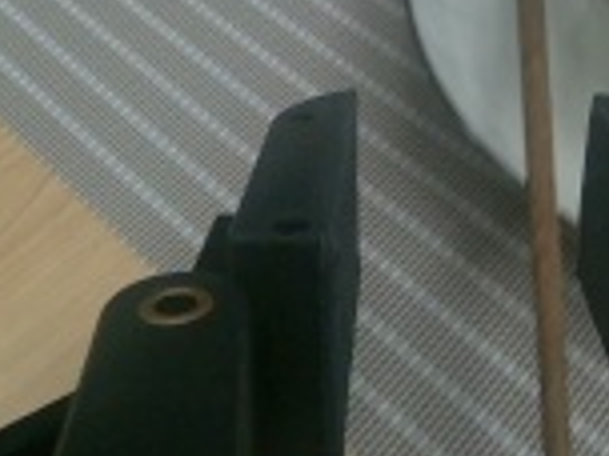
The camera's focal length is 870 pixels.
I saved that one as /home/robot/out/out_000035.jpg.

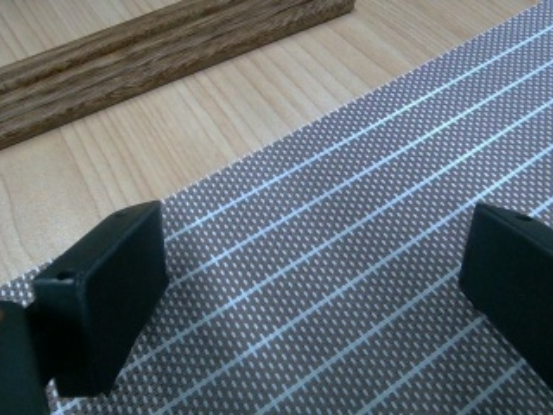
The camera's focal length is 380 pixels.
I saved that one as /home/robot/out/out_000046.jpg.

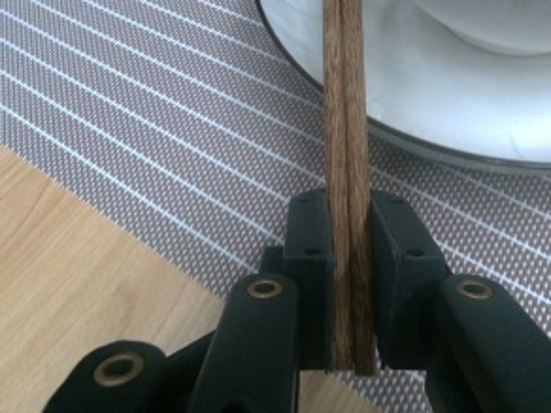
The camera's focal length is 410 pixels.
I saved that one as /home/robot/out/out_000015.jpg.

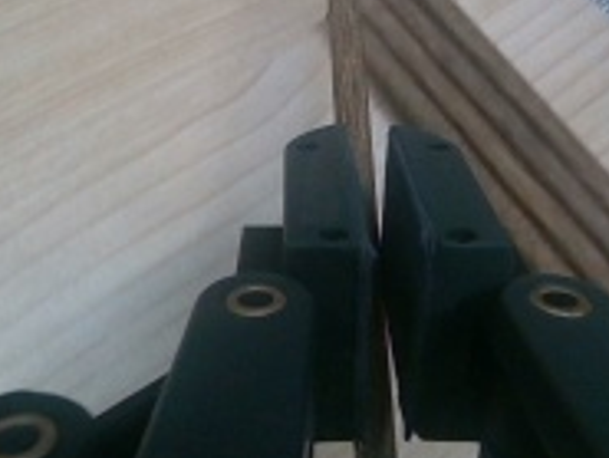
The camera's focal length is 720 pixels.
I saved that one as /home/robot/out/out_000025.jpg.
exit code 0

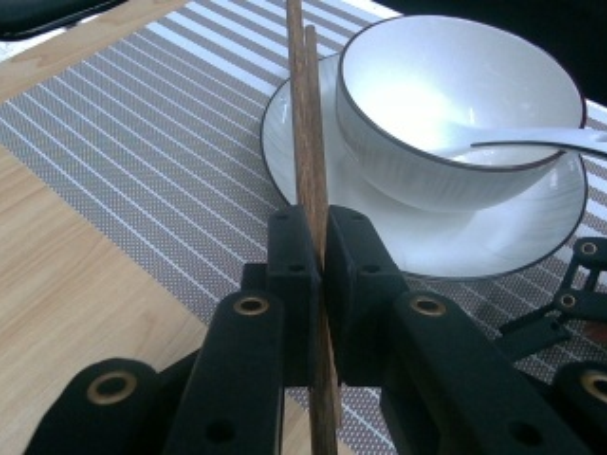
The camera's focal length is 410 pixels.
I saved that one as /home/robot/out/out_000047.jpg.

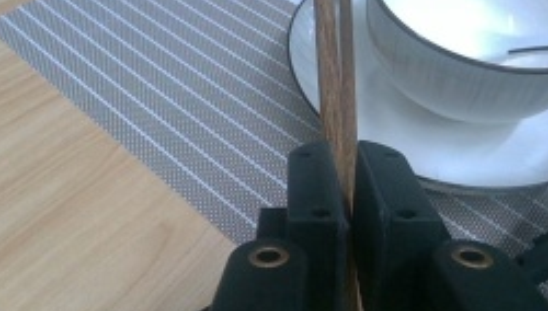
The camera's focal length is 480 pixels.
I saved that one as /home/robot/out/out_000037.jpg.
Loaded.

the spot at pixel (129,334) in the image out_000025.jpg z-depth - 14.7 centimetres
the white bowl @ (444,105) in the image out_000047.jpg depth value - 23.5 centimetres
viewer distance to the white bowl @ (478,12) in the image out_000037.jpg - 24.7 centimetres
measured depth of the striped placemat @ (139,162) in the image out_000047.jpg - 25.1 centimetres
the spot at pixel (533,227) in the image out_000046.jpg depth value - 7.2 centimetres
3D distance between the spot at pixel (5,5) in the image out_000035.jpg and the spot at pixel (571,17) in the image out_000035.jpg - 16.2 centimetres
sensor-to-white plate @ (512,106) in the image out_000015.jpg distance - 13.0 centimetres
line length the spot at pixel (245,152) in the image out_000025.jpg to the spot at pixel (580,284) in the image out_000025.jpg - 10.1 centimetres
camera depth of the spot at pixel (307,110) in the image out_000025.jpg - 16.8 centimetres
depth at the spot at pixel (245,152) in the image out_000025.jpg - 16.4 centimetres
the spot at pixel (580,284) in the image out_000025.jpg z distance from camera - 7.6 centimetres
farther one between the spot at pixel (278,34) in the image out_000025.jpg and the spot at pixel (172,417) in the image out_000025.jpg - the spot at pixel (278,34) in the image out_000025.jpg
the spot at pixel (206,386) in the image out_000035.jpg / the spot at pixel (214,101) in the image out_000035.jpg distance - 17.7 centimetres
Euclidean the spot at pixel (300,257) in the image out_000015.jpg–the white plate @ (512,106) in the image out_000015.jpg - 10.1 centimetres
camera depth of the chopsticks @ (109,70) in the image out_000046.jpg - 13.1 centimetres
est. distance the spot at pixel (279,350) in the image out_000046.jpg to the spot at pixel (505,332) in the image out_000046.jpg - 5.0 centimetres
